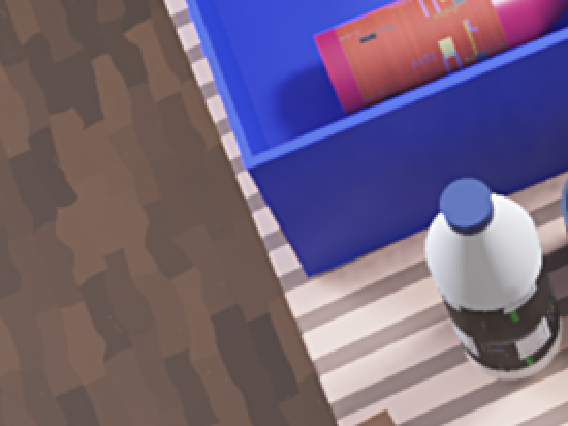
### From the camera's point of view, which is nearer: the spot at pixel (81,69) or the spot at pixel (261,27)?
The spot at pixel (261,27)

### what is distance between the spot at pixel (323,7) and the bottle at (453,27)
0.14 m

### From this vantage point, how far off is the bottle at (453,27)?
1.31 m

### Which is further off, the spot at pixel (211,170) or the spot at pixel (403,9)?
The spot at pixel (211,170)

### How much is the distance from the spot at pixel (261,27) to the spot at pixel (395,292)?
0.24 m

